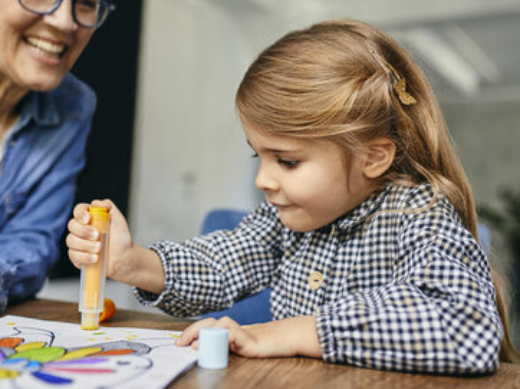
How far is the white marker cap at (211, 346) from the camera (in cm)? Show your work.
Edge pixels: (213, 327), (213, 369)
Actual size ≈ 4.3 cm
Apparent size = 369 - 327 = 42 px
Focal length ≈ 600 px
Distance from the camera = focal length * actual size / apparent size = 600 * 4.3 / 42 = 61.4 cm
